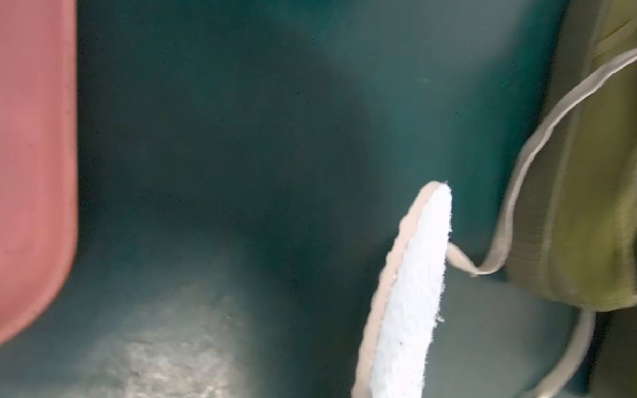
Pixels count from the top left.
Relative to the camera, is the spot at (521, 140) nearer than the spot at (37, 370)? Nope
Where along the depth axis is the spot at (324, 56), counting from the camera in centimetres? 15.7
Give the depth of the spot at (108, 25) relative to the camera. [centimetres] 12.3
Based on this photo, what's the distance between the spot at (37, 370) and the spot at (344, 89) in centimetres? 14.4
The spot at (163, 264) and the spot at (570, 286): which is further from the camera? spot at (570, 286)
